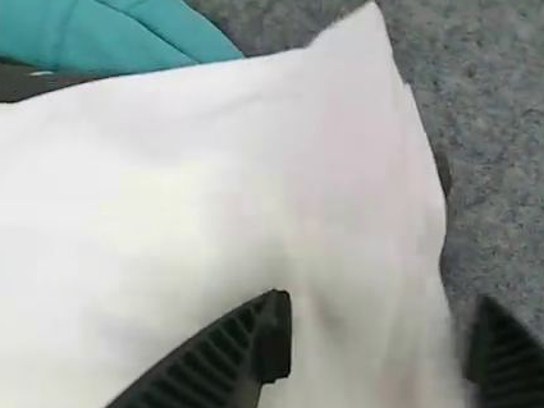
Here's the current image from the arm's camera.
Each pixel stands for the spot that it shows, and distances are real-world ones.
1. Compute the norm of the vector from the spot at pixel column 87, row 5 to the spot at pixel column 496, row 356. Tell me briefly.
approx 17.4 centimeters
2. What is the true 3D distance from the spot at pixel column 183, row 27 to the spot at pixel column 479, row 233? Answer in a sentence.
It comes to 13.4 centimeters.
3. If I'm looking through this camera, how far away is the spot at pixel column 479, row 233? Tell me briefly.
Somewhere near 21.2 centimeters.
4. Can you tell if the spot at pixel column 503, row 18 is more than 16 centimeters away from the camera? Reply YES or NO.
YES
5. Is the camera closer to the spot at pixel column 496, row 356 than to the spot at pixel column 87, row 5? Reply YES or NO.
YES
